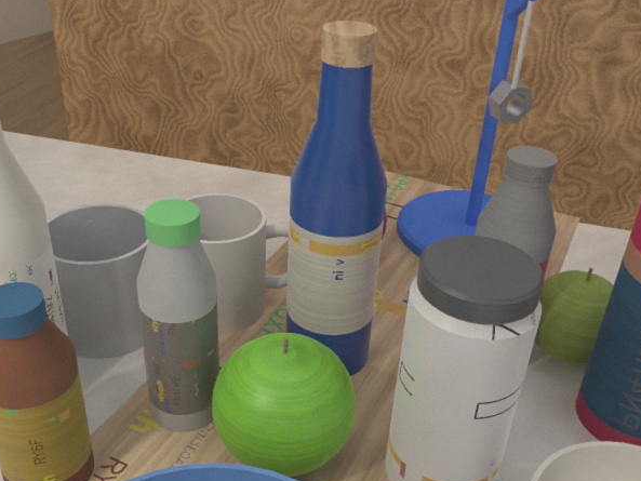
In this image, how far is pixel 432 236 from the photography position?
2.133ft

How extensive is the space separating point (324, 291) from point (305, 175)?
7.7 cm

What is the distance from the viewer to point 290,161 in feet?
3.131

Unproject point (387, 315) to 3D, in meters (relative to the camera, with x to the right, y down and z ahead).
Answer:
(0.052, 0.058, 0.573)

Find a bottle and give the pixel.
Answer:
[178,317]

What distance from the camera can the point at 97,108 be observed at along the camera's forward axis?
0.987 metres

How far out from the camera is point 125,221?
54.1 centimetres

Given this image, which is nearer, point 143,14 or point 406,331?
point 406,331

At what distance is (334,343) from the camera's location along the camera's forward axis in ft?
1.604

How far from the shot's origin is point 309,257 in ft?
1.505

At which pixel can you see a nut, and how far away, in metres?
[504, 96], 0.513 metres

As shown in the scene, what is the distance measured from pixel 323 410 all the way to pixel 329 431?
1.3 cm

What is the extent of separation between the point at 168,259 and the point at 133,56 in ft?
1.996

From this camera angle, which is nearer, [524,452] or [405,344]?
[405,344]

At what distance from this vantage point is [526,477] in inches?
17.45

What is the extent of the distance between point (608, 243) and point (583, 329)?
210mm

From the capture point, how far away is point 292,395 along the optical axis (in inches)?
15.43

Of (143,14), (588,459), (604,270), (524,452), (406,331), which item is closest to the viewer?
(406,331)

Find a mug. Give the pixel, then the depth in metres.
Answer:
(99, 284), 0.481 metres

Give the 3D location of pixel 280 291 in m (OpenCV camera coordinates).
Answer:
(-0.032, 0.041, 0.592)
